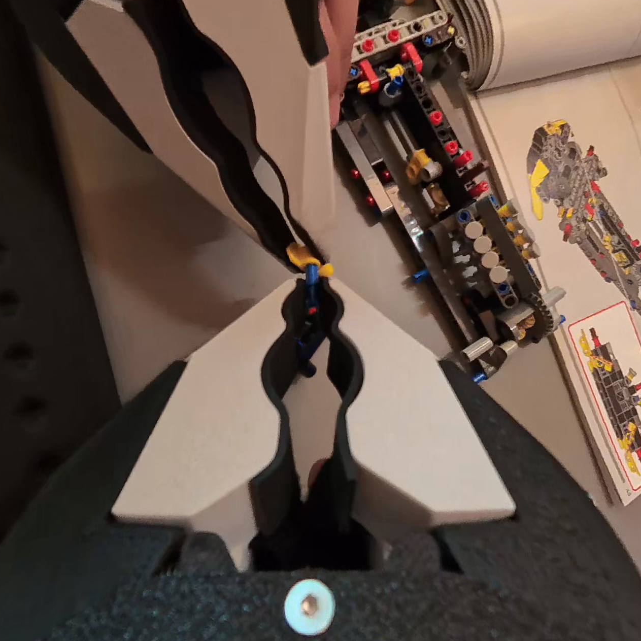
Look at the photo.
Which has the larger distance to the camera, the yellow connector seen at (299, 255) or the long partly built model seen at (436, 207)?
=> long partly built model
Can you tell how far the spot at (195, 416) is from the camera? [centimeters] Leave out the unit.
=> 8.1
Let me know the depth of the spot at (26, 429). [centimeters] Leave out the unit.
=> 15.6
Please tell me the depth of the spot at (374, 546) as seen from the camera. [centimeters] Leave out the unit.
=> 19.8
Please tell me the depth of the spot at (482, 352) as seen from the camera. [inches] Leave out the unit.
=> 8.4
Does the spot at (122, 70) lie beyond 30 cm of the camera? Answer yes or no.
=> No
